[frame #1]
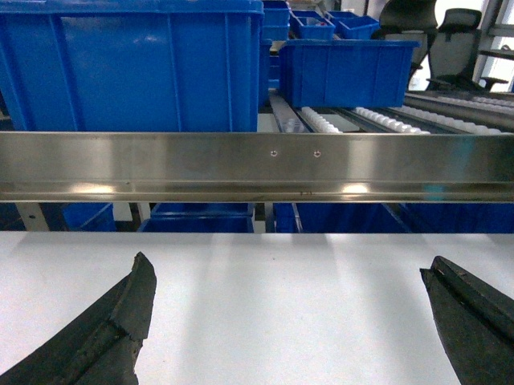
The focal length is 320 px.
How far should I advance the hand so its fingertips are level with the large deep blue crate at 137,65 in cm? Around 34.7 centimeters forward.
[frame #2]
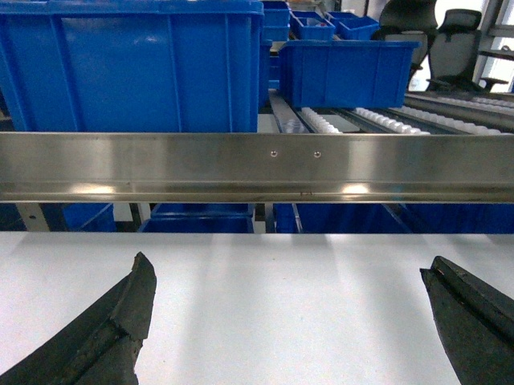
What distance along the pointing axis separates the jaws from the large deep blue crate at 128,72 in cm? Approx. 34.8 centimeters.
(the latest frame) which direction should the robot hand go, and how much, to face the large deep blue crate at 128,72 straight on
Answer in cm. 17.3 centimeters to the left and 0.4 centimeters up, roughly.
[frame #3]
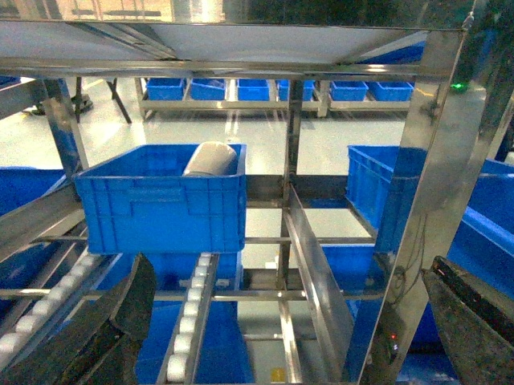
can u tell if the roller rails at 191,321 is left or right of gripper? That's left.
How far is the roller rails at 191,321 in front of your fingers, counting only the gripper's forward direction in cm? It's 24.9 centimeters.
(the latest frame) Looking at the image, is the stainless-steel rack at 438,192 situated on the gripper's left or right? Right, judging by the image.
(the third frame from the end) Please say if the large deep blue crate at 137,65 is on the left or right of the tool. Pretty sure it's left.
